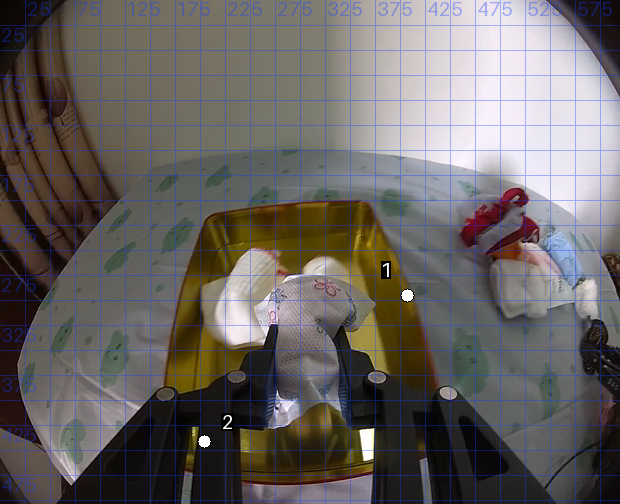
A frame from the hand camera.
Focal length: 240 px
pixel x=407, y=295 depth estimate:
165 mm.
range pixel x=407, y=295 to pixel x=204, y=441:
159 mm.
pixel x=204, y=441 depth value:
45 mm.
